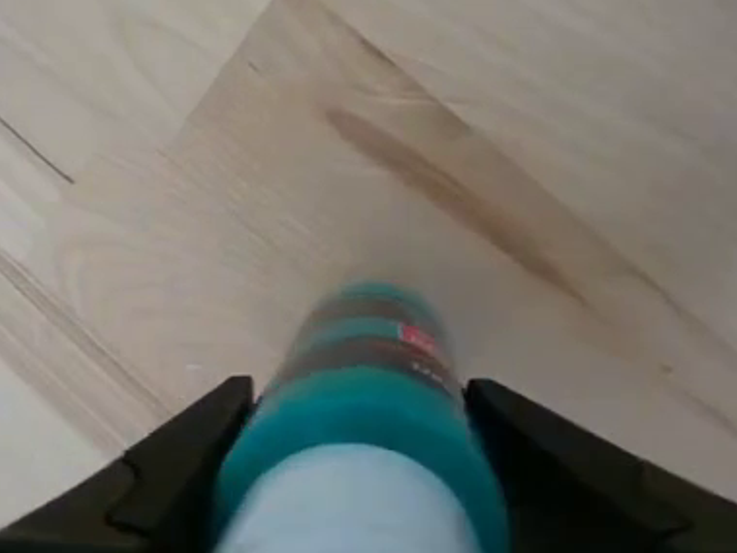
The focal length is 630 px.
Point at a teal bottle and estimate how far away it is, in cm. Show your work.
Pixel: (350, 449)
Edge pixels: (222, 467), (489, 467)
Size in pixels = 489 − 222 = 267 px
Actual size ≈ 3.0 cm
Depth = focal length × actual size / size in pixels = 630 × 3.0 / 267 = 7.1 cm
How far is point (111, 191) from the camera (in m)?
0.15
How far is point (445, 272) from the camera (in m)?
0.14
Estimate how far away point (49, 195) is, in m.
0.15
